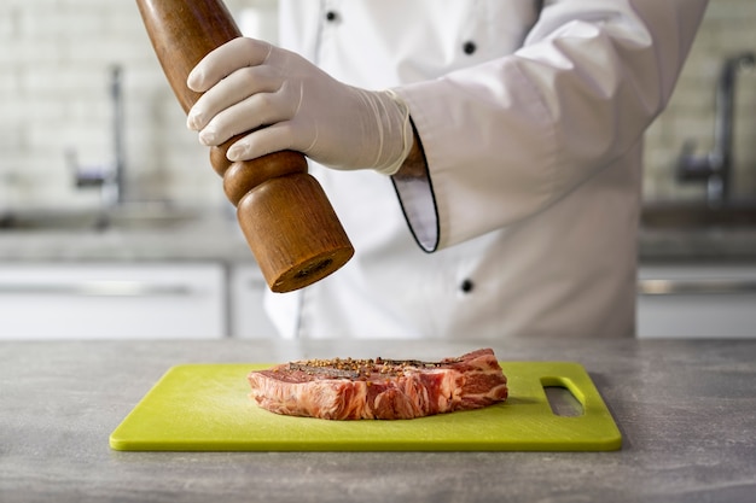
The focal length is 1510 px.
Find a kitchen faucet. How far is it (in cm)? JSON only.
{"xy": [722, 139], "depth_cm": 240.7}
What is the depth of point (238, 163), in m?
1.108
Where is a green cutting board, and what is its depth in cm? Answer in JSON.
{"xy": [255, 427], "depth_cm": 106.4}
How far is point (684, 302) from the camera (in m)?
2.023
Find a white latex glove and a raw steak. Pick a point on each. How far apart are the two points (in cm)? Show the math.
White latex glove: pixel (295, 110), depth ≈ 114.8 cm
Raw steak: pixel (381, 387), depth ≈ 109.0 cm
Difference across the image ≈ 21.6 cm
Depth difference = 114.8 − 109.0 = 5.8 cm
Total distance = √(difference across the image² + depth difference²) = √(21.6² + 5.8²) = 22.4 cm
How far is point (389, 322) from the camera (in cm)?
149.2
